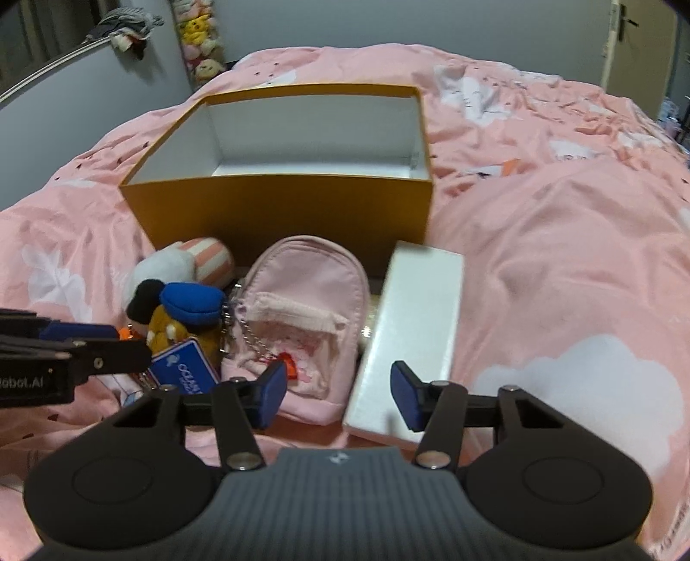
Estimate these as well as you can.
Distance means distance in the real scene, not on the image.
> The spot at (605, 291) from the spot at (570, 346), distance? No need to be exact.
Roughly 49 mm
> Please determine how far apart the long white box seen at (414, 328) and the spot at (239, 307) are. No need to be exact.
Roughly 120 mm
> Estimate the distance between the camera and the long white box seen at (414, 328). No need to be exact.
Roughly 220 mm
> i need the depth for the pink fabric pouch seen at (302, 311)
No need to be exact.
Roughly 198 mm
